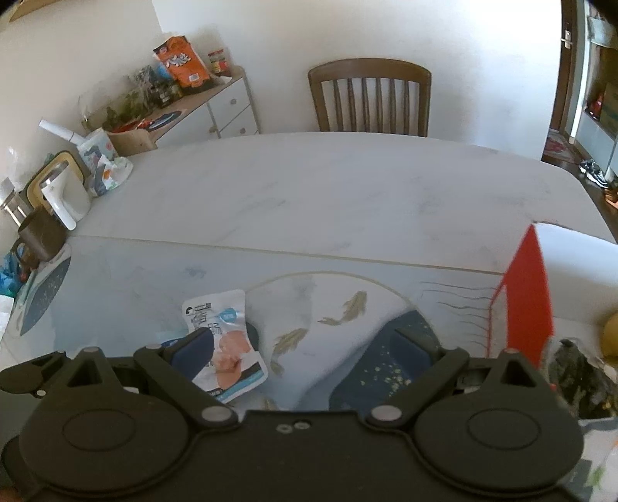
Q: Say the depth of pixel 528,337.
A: 137 mm
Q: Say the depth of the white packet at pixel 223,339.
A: 251 mm
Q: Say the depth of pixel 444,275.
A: 274 mm
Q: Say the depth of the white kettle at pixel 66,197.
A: 450 mm
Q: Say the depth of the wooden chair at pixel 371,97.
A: 954 mm
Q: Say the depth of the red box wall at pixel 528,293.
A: 150 mm
